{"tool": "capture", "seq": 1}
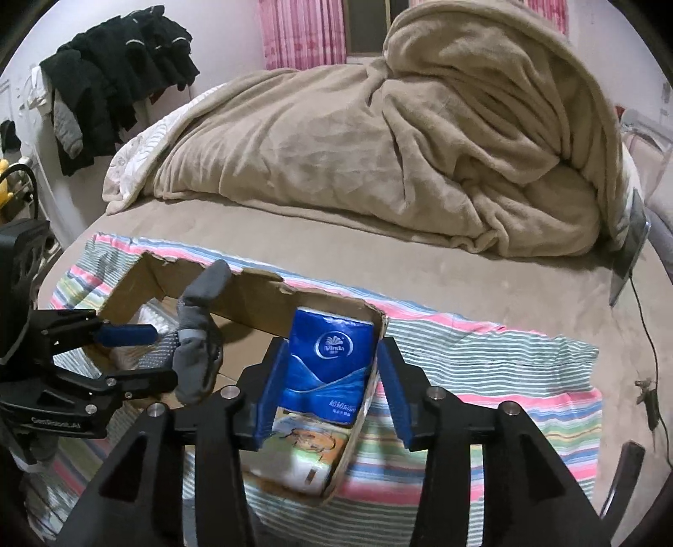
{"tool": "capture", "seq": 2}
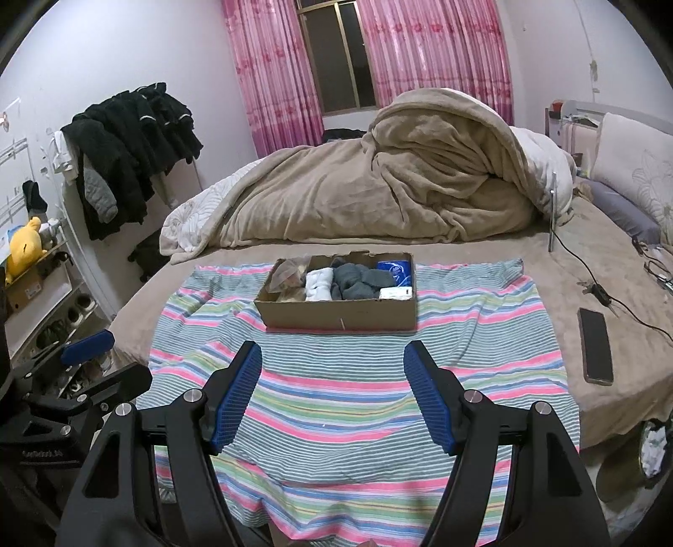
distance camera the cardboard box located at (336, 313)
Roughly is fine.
~15 inches

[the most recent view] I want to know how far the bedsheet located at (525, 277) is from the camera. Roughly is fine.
~15 inches

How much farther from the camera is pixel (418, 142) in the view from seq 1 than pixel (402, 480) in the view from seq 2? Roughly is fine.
4 inches

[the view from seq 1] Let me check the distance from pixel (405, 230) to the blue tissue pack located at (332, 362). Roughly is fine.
~10 inches

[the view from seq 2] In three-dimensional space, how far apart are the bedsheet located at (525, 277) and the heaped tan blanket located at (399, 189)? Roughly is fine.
~14 inches

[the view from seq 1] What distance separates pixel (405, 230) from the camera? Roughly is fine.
~14 inches

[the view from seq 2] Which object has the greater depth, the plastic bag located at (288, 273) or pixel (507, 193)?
pixel (507, 193)

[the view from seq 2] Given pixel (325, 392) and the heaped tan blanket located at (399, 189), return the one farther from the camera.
the heaped tan blanket located at (399, 189)

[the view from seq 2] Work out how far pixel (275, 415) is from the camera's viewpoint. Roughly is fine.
~12 inches

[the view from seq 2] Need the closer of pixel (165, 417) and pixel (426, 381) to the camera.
pixel (165, 417)

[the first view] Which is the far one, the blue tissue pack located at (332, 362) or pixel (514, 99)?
pixel (514, 99)

